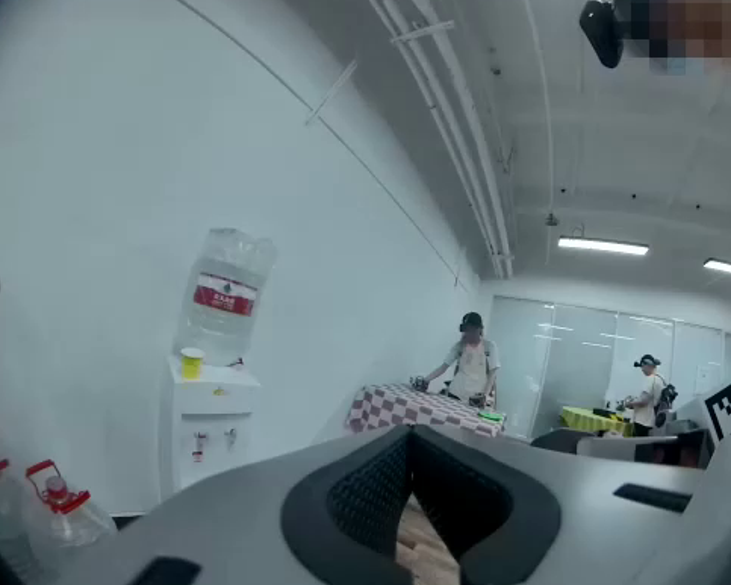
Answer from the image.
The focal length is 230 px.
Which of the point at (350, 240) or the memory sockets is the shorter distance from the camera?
Can't see any memory sockets.
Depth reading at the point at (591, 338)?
Approx. 2.44 m.
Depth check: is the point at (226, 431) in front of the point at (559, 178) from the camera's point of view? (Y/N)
Y.
